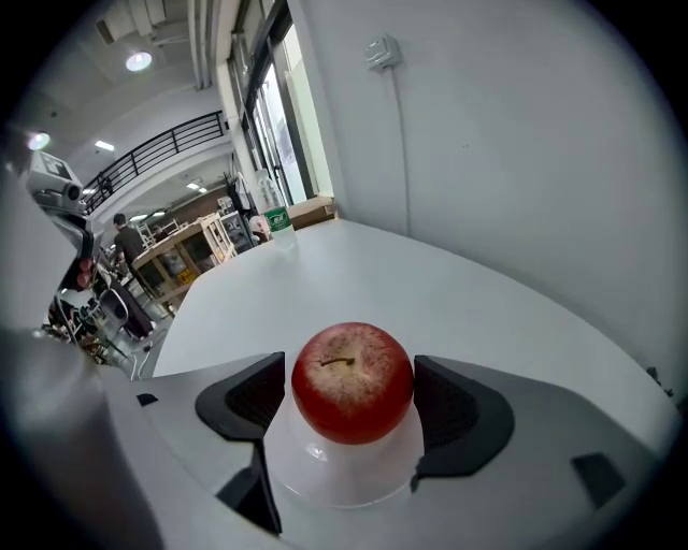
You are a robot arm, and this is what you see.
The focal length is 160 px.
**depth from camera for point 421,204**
39.5 centimeters

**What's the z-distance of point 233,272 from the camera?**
42.2 centimeters

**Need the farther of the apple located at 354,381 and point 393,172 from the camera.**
Point 393,172

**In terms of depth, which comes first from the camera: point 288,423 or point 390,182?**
Point 288,423

